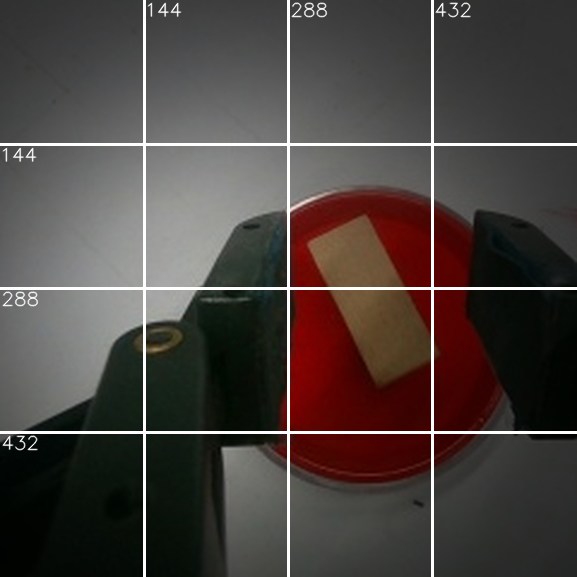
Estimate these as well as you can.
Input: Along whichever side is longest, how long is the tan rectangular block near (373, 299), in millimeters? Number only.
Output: 35
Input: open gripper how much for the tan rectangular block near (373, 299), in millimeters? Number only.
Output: 15
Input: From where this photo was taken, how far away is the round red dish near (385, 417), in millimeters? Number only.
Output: 130
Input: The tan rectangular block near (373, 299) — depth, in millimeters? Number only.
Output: 112
